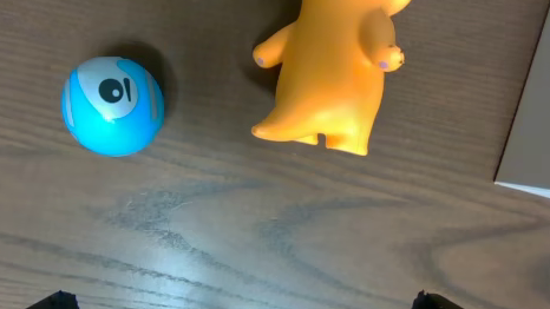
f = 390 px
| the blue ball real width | 5.6 cm |
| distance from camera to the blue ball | 20.5 cm |
